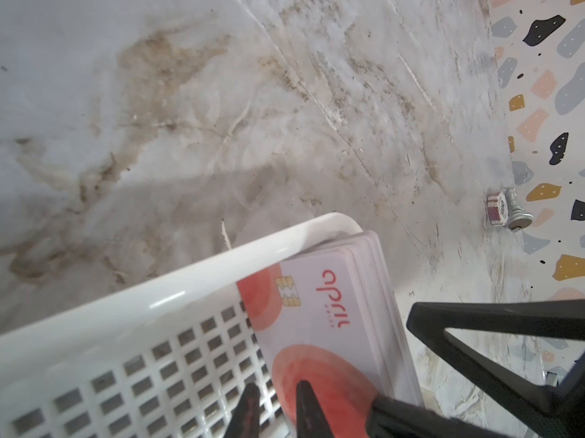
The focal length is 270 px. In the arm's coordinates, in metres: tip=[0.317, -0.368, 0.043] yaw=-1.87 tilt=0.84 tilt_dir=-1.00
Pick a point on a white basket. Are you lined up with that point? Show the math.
White basket: at (110, 388)
Spot straight below the gripper: (239, 381)
Error right in the image ≈ -0.048 m
Error up in the image ≈ 0.007 m, ignoring height (the point only appears below the landing spot because of the viewpoint)
Image right, in the arm's axes = (cos(yaw), sin(yaw)) = (cos(-1.87), sin(-1.87)) = (-0.295, -0.956)
Image up, in the arm's axes = (-sin(yaw), cos(yaw)) = (0.956, -0.295)
Move = error right × image right + error up × image up = -0.048 × (-0.295, -0.956) + 0.007 × (0.956, -0.295) = (0.021, 0.044) m
Target = tip + move = (0.317, -0.368) + (0.021, 0.044) = (0.338, -0.324) m
Length of the move = √(0.021² + 0.044²) = 0.049 m
Lined up (within 0.02 m)? 0.049 ≥ 0.02, so no
